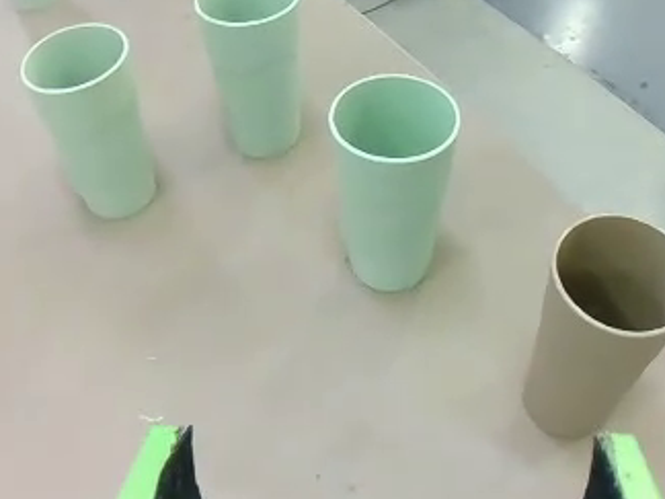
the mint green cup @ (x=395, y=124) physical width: 72 mm
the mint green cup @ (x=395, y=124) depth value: 532 mm
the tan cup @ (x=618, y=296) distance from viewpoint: 455 mm
